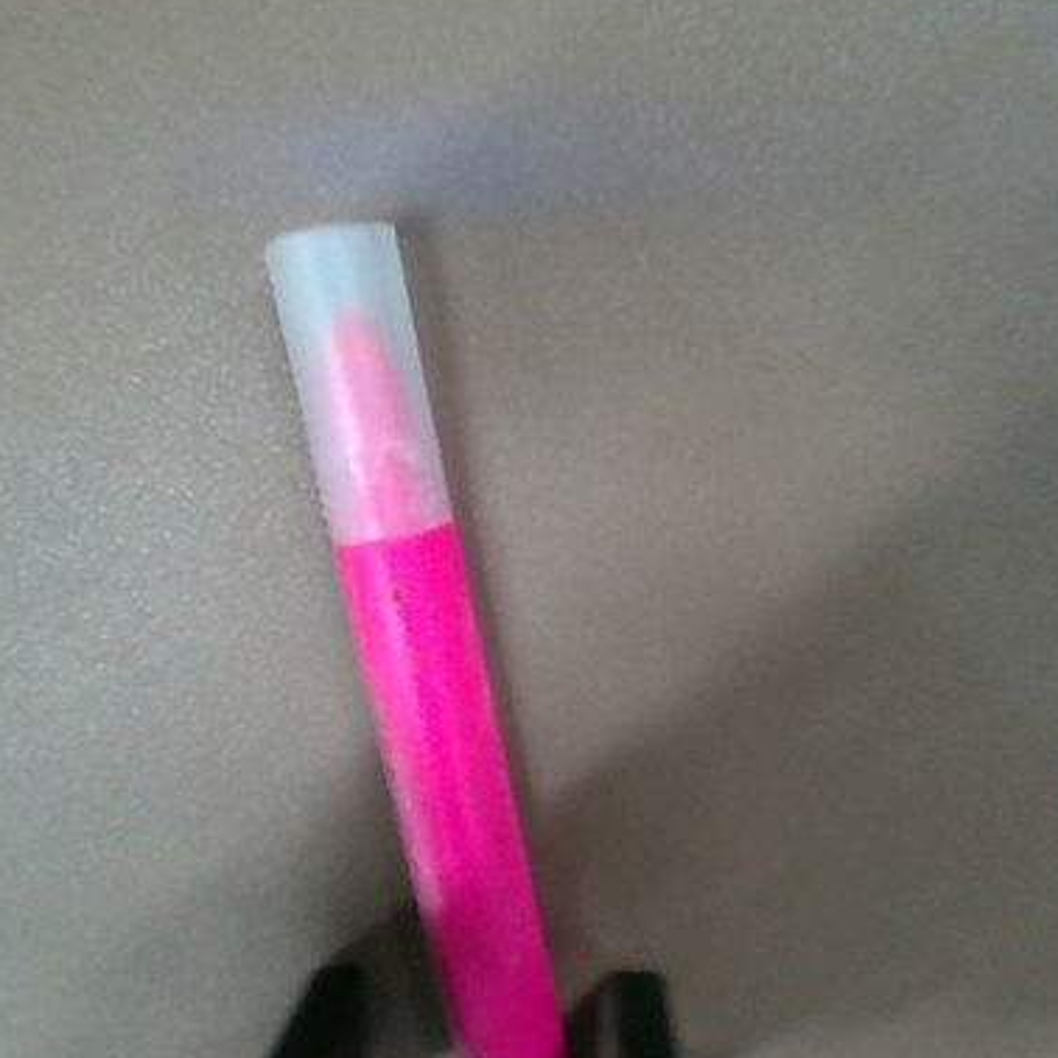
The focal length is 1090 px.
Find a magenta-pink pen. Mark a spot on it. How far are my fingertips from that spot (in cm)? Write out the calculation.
Where the fingertips would meet: at (489, 1037), depth ≈ 16.4 cm
Magenta-pink pen: at (340, 275), depth ≈ 12.1 cm
Ahead = object depth - fingertip depth = 12.1 - 16.4 = -4.3 cm
Right of the fingertips ≈ -1.4 cm
Down from the fingertips ≈ -10.1 cm
Distance = √(ahead² + right² + down²) = √((-4.3)² + (-1.4)² + (-10.1)²) = 11.1 cm
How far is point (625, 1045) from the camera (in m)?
0.135
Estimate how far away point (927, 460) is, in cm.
13.2
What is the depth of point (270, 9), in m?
0.121
